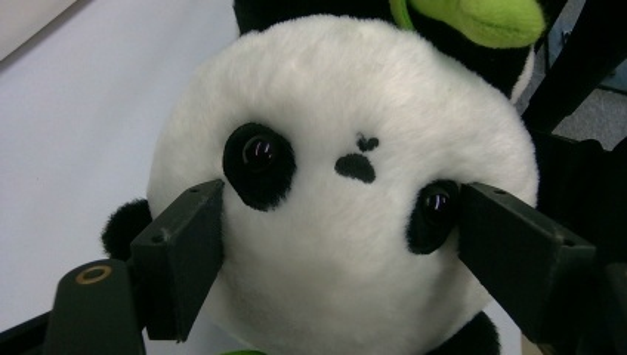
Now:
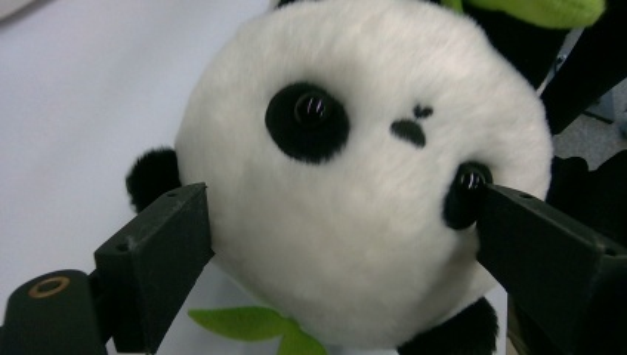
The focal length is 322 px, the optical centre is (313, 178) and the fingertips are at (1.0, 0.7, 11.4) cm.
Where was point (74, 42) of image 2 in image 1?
[62, 84]
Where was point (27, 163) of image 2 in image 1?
[23, 210]
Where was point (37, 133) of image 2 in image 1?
[31, 179]
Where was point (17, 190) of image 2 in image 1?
[14, 238]
